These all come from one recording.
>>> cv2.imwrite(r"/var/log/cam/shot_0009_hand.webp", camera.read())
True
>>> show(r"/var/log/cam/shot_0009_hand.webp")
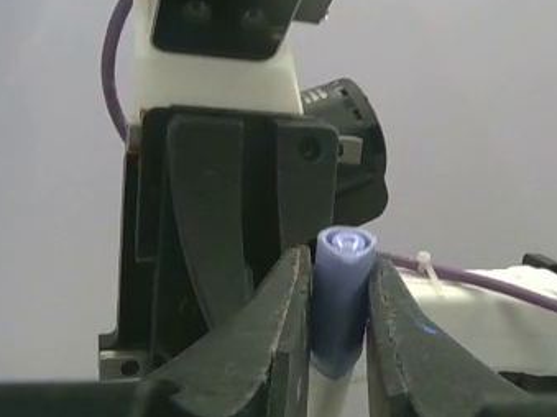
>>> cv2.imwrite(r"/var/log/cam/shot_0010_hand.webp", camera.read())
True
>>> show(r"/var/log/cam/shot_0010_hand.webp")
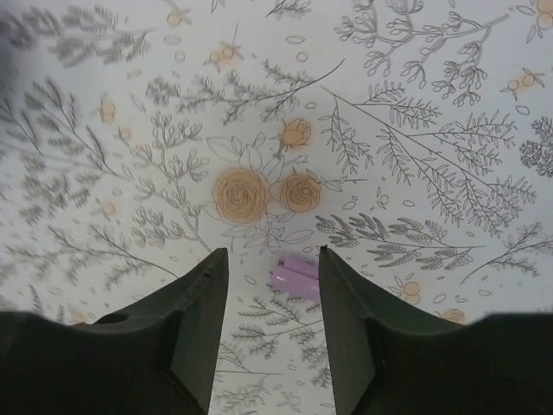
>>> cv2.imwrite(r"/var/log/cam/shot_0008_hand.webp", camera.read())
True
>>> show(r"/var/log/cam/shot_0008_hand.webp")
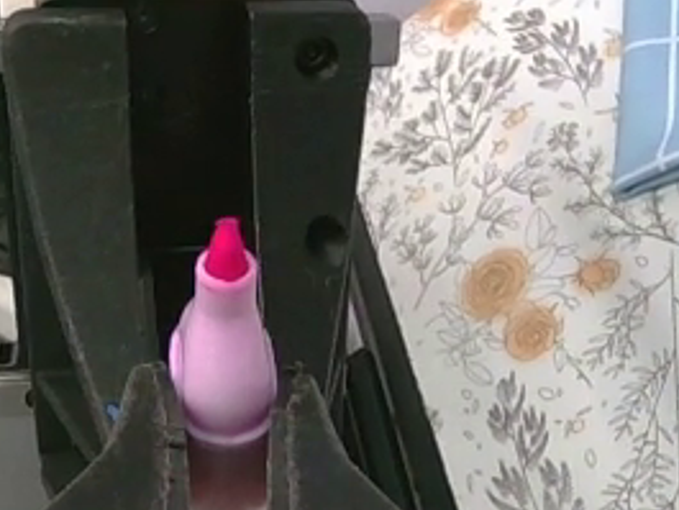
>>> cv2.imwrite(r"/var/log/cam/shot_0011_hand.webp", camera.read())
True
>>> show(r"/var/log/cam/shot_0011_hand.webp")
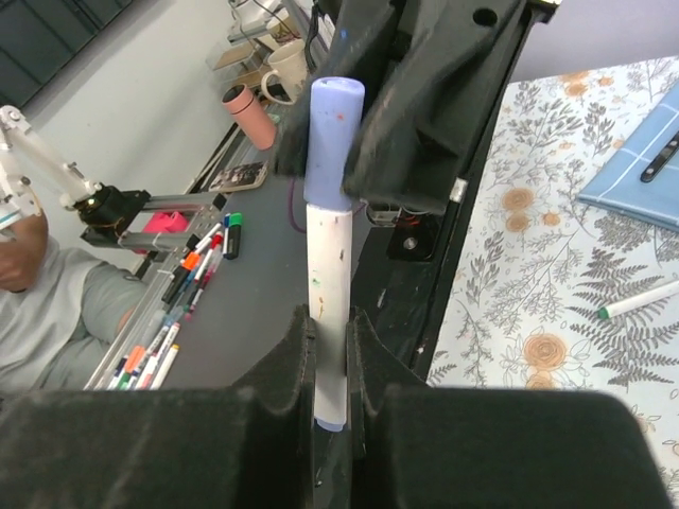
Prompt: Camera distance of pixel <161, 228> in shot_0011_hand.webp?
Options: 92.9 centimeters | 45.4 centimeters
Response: 92.9 centimeters

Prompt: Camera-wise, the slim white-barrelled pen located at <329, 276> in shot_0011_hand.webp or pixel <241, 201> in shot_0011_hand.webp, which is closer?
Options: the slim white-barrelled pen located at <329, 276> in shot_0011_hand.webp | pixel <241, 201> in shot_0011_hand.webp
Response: the slim white-barrelled pen located at <329, 276> in shot_0011_hand.webp

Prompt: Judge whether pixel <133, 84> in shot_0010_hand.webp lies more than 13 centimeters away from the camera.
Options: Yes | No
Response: Yes

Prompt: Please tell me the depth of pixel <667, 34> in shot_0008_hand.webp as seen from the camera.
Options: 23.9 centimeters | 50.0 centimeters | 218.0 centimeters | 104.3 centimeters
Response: 50.0 centimeters

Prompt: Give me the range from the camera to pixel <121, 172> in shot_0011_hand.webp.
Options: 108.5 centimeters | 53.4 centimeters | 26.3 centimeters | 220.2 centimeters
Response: 220.2 centimeters

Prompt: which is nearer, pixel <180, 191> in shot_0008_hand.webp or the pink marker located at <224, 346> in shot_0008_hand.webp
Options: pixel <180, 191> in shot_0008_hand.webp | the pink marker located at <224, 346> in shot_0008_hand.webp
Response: the pink marker located at <224, 346> in shot_0008_hand.webp

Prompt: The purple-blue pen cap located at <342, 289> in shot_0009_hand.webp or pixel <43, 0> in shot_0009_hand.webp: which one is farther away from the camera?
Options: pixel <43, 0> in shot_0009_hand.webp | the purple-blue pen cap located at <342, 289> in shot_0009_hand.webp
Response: pixel <43, 0> in shot_0009_hand.webp

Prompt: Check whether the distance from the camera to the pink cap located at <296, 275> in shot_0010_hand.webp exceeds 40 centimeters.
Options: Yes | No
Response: No

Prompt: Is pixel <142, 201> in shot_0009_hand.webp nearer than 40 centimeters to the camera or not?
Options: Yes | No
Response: Yes

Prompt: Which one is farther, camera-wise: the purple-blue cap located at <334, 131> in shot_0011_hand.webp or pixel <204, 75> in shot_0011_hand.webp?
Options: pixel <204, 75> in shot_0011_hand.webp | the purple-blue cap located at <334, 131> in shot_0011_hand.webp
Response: pixel <204, 75> in shot_0011_hand.webp

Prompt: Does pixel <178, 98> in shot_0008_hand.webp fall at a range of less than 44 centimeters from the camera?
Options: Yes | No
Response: Yes

